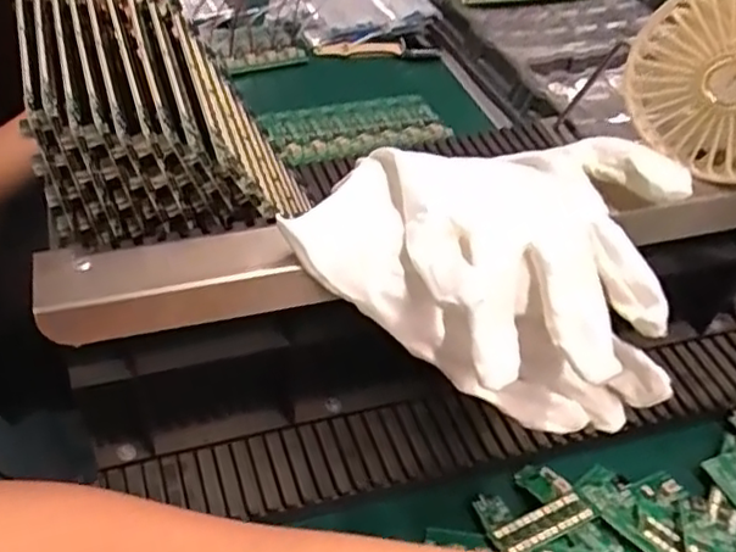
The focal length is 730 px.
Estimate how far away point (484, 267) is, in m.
0.288
